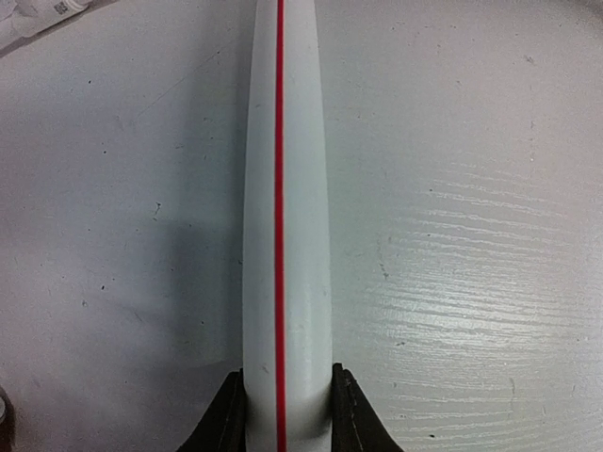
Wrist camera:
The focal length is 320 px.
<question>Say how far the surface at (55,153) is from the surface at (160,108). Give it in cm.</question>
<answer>6.7 cm.</answer>
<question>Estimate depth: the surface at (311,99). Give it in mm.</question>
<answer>109 mm.</answer>
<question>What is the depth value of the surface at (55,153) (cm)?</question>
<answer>13.3 cm.</answer>
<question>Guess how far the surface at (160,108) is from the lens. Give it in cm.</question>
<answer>12.9 cm.</answer>
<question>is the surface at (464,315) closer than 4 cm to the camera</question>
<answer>No.</answer>
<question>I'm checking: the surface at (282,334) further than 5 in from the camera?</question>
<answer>No.</answer>
